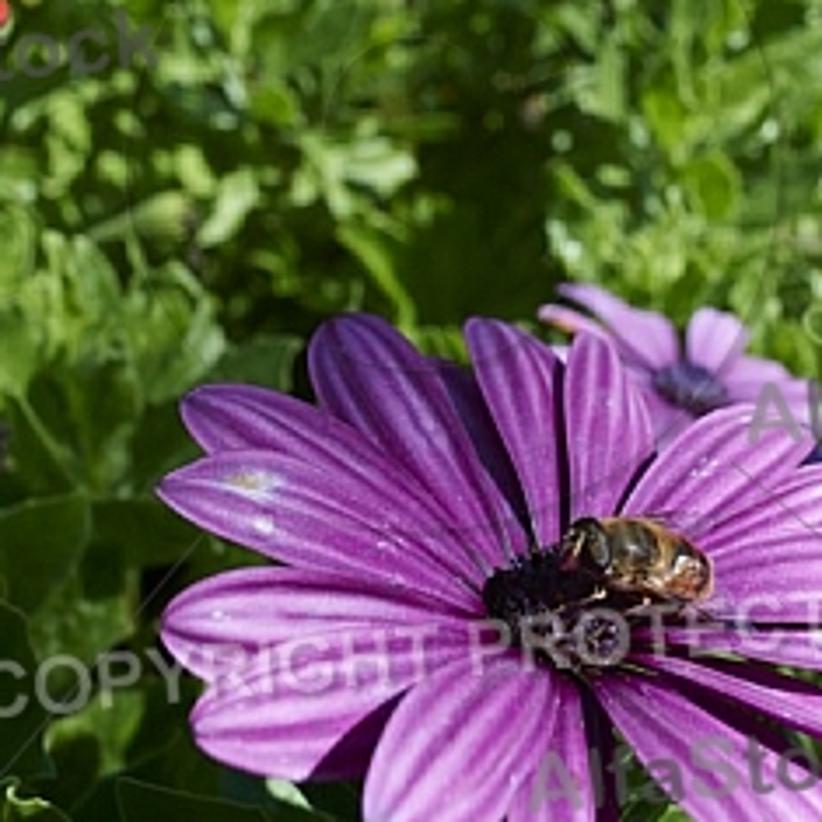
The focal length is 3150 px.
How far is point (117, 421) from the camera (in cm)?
35.4
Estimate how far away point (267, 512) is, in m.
0.239
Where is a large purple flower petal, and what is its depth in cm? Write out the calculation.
Pixel: (320, 519)
Endpoints: (173, 473), (463, 561)
Size in the image = √((463 - 173)² + (561 - 473)²) = 303 px
True size ≈ 2.3 cm
Depth = focal length × true size / size in the image = 3150 × 2.3 / 303 = 23.9 cm
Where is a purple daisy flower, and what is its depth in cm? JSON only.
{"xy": [540, 624], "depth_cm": 23.9}
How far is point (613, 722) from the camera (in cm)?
23.3
